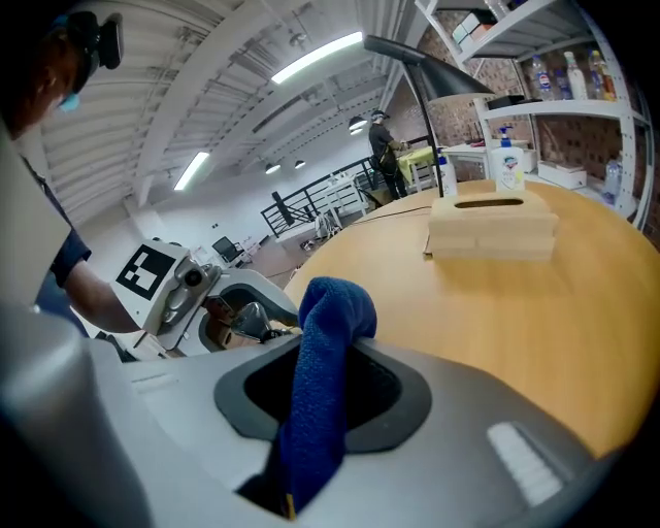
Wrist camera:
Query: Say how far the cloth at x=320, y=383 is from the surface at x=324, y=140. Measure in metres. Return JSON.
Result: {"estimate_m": 5.63}
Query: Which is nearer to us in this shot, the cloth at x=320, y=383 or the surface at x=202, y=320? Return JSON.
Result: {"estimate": "cloth at x=320, y=383"}
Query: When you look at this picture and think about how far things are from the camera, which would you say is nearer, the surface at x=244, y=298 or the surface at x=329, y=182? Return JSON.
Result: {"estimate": "surface at x=244, y=298"}
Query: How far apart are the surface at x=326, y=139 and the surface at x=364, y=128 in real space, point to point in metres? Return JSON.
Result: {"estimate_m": 1.23}
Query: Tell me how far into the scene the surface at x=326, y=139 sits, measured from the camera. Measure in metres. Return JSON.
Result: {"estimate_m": 4.20}
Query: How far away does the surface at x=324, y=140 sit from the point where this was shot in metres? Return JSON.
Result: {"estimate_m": 4.22}
